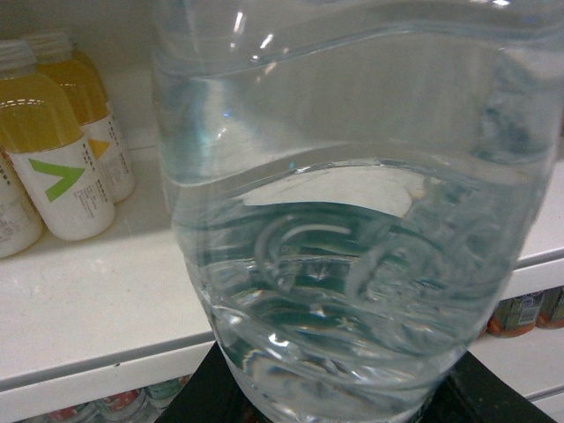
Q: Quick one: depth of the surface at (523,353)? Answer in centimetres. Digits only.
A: 55
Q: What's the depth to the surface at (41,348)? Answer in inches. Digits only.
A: 10
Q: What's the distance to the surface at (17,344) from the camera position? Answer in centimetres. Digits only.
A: 27
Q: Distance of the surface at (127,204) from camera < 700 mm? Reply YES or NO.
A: YES
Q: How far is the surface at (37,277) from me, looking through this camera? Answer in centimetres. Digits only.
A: 33
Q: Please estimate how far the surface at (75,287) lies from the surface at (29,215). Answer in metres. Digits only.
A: 0.10
